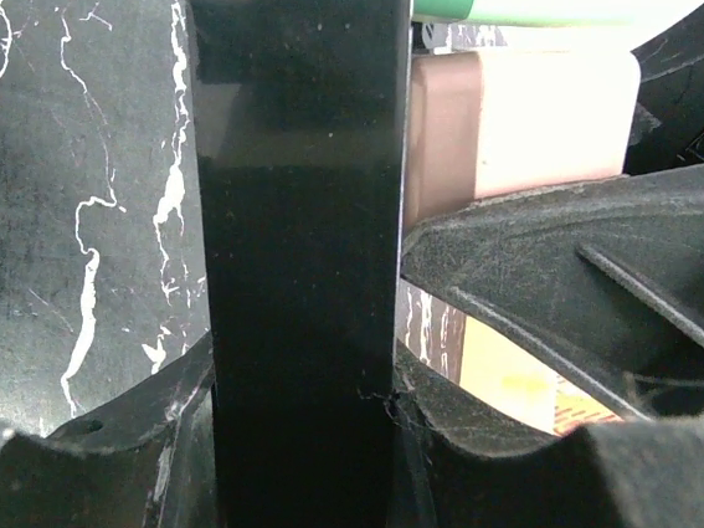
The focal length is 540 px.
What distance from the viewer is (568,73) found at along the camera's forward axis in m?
0.099

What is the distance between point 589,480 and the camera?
0.040 m

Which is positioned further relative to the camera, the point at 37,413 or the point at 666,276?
the point at 37,413

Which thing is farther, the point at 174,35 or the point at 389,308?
the point at 174,35

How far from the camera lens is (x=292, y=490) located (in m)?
0.097

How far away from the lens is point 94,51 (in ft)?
0.645

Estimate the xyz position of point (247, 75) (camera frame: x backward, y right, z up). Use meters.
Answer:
(-0.073, -0.014, 0.026)

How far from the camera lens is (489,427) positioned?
0.076m

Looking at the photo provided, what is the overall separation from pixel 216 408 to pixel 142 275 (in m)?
0.144

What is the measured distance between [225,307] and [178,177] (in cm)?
16.8

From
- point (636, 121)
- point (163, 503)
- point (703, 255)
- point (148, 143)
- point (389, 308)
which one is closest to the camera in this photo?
point (163, 503)

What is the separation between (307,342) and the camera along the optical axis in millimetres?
88

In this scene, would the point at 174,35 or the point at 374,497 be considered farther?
the point at 174,35

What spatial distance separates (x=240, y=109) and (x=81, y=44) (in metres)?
0.157

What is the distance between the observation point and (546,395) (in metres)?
0.586

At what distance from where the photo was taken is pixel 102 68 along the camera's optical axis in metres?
0.200

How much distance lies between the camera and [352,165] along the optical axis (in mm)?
79

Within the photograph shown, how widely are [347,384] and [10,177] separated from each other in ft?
0.479

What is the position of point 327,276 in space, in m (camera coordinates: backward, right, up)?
(-0.085, -0.004, -0.002)

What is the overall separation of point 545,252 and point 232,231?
0.061 meters

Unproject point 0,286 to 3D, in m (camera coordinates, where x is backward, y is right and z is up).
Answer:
(-0.168, -0.116, -0.007)

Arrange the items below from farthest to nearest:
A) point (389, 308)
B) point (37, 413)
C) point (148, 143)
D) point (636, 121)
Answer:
point (148, 143)
point (37, 413)
point (636, 121)
point (389, 308)

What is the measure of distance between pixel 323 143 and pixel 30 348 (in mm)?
154
